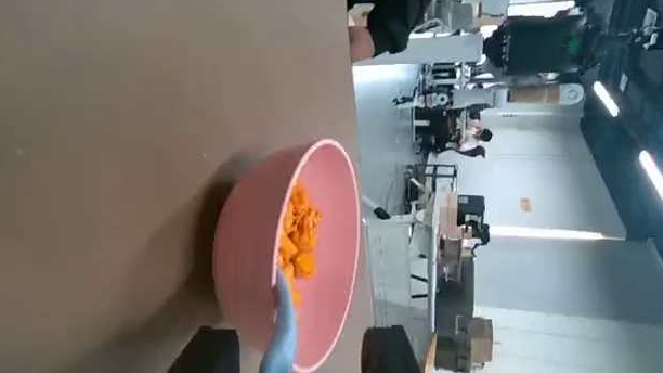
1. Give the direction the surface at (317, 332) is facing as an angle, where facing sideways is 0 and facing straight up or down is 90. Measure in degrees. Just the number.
16
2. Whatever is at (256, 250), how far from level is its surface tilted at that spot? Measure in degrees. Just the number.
71
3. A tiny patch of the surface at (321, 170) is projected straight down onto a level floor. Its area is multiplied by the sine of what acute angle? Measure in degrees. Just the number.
14
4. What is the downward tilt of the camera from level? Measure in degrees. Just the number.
18
